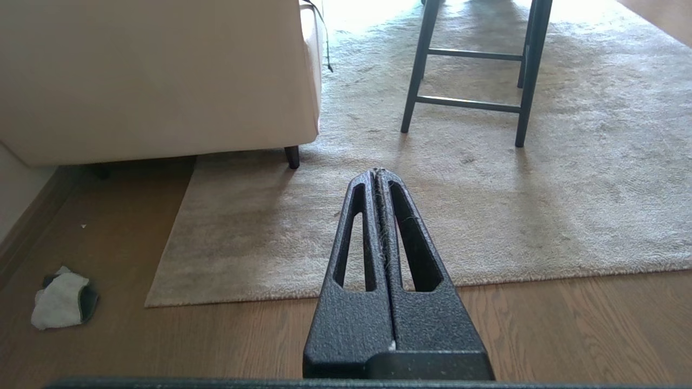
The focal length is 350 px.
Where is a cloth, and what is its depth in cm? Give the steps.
Position in the image: (60, 300)
Edges: (38, 290), (91, 317)
Span in the image = √((91 - 38)² + (317 - 290)²) = 59 px
True span ≈ 14.4 cm
Distance = focal length × true span / span in the image = 350 × 14.4 / 59 = 85.4 cm
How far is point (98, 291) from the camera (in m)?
0.878
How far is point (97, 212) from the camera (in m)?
1.055
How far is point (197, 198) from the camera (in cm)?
104.9
